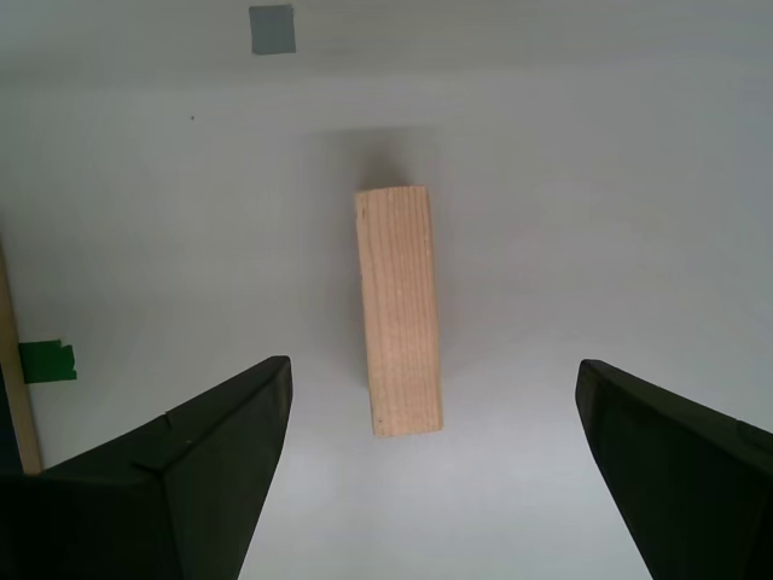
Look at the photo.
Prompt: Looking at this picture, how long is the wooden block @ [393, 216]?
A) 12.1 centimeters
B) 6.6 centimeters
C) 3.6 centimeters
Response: A

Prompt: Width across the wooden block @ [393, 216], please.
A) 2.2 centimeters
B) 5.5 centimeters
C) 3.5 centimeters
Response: C

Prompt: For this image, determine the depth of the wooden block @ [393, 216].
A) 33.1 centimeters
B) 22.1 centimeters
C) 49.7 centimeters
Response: B

